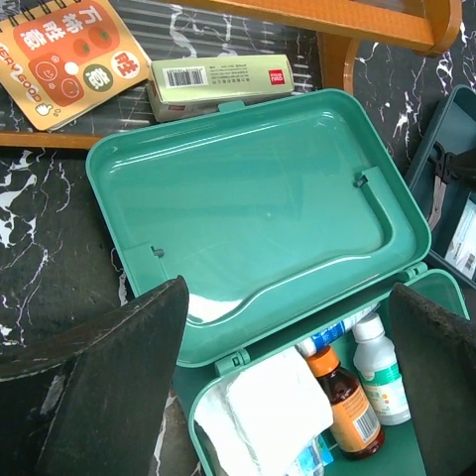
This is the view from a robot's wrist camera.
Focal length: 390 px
Determine which of the brown bottle at (358, 431) and the lid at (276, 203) is farther from the gripper's fingertips and name it.
brown bottle
Judging by the photo, are the gripper fingertips left of the white bottle at (375, 357) or right of it?
left
In this photo, which way must the white bottle at (375, 357) travel vertically to reach the lid: up or down?
up
